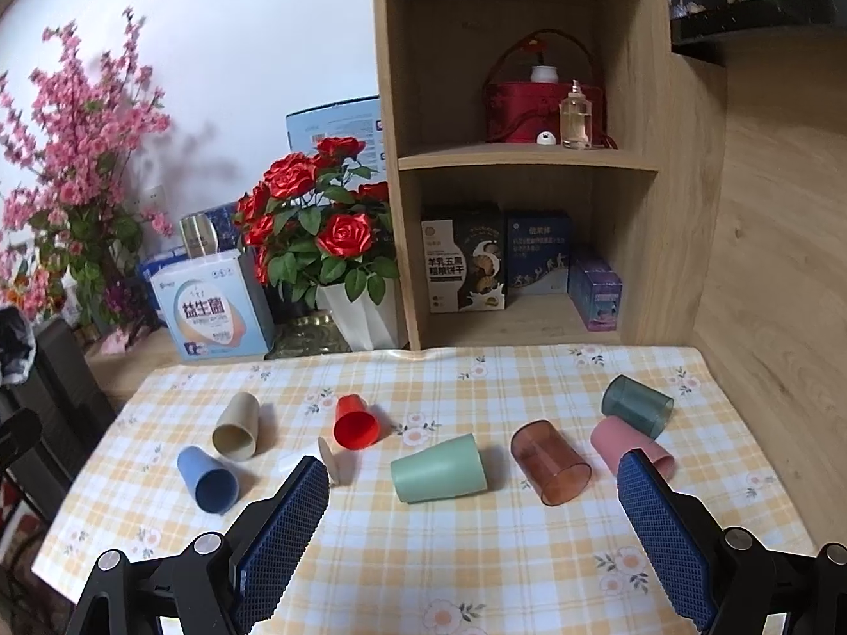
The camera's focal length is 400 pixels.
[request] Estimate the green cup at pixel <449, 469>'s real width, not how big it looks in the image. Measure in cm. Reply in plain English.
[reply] 6.3 cm, roughly.
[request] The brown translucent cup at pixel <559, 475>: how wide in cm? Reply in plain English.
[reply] Roughly 6.2 cm.
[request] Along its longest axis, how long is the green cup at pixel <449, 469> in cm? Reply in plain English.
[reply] 10.4 cm or so.
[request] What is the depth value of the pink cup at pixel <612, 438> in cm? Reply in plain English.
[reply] 46.8 cm or so.
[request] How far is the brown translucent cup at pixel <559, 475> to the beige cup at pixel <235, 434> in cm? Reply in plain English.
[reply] 48.1 cm
